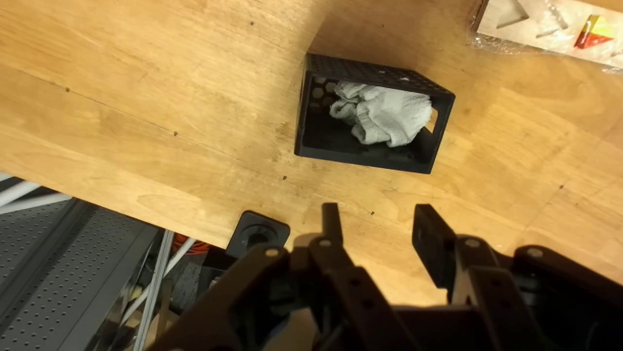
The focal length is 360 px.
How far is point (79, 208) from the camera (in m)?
1.042
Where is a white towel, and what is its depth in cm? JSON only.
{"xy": [390, 114], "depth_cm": 36.4}
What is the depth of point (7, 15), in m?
0.398
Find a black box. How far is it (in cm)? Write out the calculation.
Position in the image: (369, 159)
Opposite edges: (300, 103), (445, 128)
Size in the image = sqrt((445 - 300)^2 + (128 - 103)^2) = 147 px
Physical size ≈ 13.6 cm
Depth = focal length * physical size / size in the image = 360 * 13.6 / 147 = 33.3 cm
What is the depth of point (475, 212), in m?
0.527
